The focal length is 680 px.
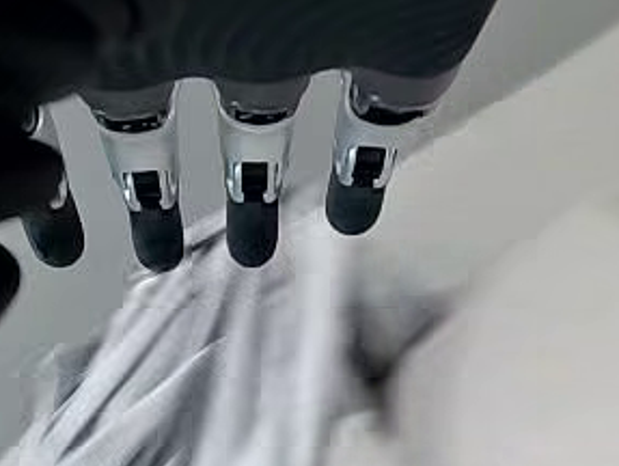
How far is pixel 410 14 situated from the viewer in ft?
0.290

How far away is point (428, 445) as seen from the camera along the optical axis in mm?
441

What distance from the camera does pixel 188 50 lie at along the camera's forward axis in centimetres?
8.6

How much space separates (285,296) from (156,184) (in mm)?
325

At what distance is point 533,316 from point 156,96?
438 mm

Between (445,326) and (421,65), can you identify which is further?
(445,326)

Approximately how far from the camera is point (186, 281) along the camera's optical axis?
478mm

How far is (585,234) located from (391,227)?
20.8 cm

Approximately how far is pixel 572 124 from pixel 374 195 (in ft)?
1.965

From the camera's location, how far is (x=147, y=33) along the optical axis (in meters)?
0.077

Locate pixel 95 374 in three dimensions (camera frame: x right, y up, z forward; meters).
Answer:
(-0.145, -0.096, 0.442)

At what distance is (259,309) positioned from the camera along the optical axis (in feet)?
1.528

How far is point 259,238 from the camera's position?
171 mm

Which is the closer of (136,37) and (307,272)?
(136,37)

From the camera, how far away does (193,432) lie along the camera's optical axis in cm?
41.7

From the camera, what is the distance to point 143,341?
0.447 m

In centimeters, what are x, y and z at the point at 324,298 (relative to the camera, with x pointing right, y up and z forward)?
(1.0, -4.7, 48.0)

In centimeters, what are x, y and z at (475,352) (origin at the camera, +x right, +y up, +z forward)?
(11.8, -8.7, 49.8)

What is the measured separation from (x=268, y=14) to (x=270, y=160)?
0.067 meters

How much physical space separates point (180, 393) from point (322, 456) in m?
0.099
